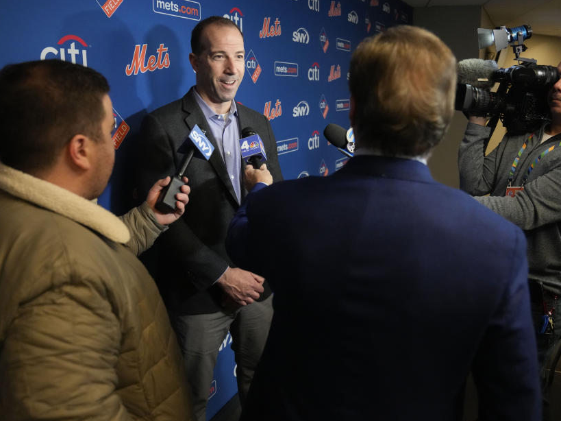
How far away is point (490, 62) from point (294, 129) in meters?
1.27

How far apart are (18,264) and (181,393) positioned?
431 mm

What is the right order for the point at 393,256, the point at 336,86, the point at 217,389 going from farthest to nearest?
the point at 336,86, the point at 217,389, the point at 393,256

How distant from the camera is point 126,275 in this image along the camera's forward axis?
31.4 inches

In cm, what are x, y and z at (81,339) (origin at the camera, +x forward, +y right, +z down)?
(69, -30, 19)

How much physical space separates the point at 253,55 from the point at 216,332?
136 centimetres

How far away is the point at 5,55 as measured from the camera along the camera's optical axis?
117 cm

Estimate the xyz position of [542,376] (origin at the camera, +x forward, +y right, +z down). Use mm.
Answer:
(2041, 1195, 758)

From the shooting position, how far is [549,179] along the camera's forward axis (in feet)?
4.83

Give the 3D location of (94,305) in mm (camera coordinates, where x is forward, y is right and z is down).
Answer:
(704, -289, 147)

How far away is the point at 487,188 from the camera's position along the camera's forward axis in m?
1.82

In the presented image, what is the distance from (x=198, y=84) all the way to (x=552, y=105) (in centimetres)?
126

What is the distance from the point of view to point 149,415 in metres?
0.86

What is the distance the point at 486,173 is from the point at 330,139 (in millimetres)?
739

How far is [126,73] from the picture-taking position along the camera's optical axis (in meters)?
1.53

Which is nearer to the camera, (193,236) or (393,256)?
(393,256)

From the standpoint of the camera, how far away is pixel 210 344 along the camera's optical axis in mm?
1667

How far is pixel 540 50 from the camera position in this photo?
8764 mm

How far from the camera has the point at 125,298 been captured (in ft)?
2.52

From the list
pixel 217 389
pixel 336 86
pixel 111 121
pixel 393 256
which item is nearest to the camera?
pixel 393 256

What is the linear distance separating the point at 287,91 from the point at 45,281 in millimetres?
2151

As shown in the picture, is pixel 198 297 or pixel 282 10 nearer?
pixel 198 297
